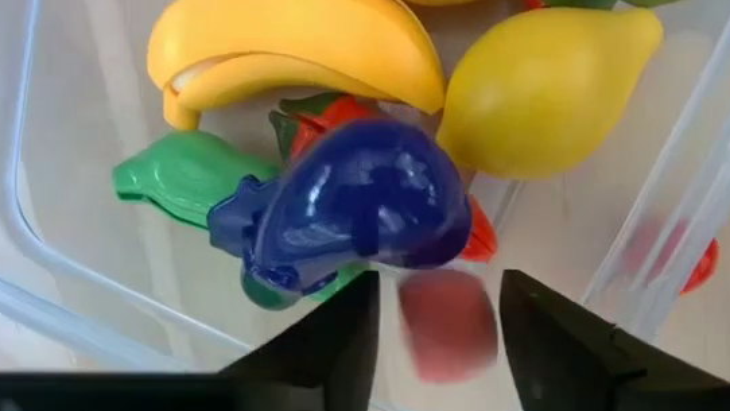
Would you need to slide right to line up with the tupperware at (x=96, y=271)?
Answer:
Nope
up or down in the cam view to aim at the banana at (x=275, y=27)
Answer:
Up
What forward advance puts the fingertips level with the tupperware at (x=96, y=271), in millimeters?
Answer:
Approximately 67 millimetres
Compute the lateral displacement of the banana at (x=275, y=27) from the center of the fingertips. Measure in millimeters.
Answer:
46 millimetres left
The banana at (x=275, y=27): how far in front of the fingers, along the direction the hand points, in millimeters?
Answer:
Approximately 36 millimetres
